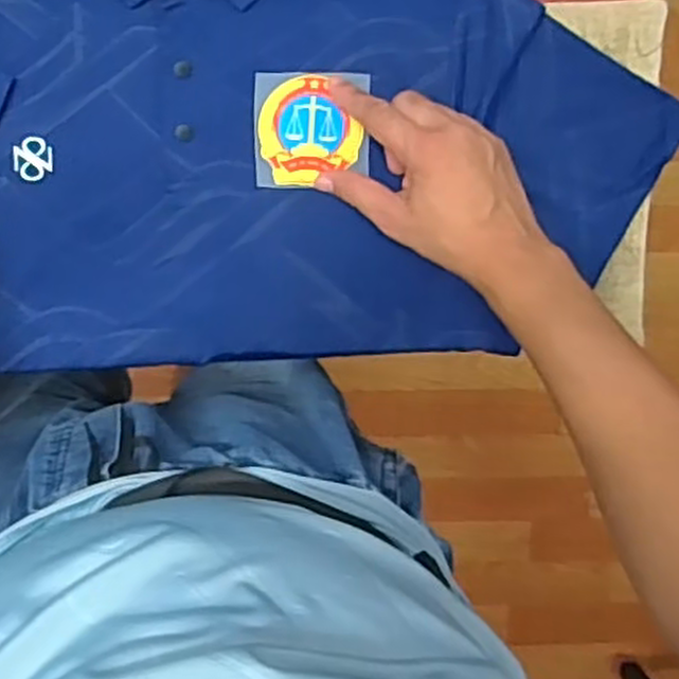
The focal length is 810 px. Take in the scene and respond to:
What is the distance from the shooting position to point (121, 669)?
0.968ft

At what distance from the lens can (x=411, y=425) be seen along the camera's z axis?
5.055 feet

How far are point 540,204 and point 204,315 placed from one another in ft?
0.86

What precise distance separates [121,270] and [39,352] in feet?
0.28

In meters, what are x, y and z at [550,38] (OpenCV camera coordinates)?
(0.151, -0.220, 0.592)

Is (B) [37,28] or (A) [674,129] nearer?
(B) [37,28]

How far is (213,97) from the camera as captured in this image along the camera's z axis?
0.55 metres

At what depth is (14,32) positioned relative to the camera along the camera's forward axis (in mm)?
512

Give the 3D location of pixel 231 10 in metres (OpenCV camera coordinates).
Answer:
(-0.075, -0.231, 0.537)

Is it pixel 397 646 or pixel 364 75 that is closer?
pixel 397 646

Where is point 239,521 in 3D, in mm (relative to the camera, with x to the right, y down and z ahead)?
(-46, 79, 372)

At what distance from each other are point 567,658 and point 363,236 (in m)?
1.40

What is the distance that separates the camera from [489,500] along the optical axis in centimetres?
158.7

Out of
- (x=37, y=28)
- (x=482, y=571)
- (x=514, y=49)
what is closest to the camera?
(x=37, y=28)

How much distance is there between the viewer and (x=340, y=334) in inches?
24.21

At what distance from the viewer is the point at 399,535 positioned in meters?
0.47

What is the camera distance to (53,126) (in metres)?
0.53

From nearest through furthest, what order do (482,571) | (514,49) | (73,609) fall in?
(73,609) → (514,49) → (482,571)

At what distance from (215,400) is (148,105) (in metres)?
0.23

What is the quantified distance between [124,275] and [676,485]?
0.36 meters

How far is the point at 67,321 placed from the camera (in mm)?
572

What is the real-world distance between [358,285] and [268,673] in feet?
1.15

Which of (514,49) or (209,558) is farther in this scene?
(514,49)
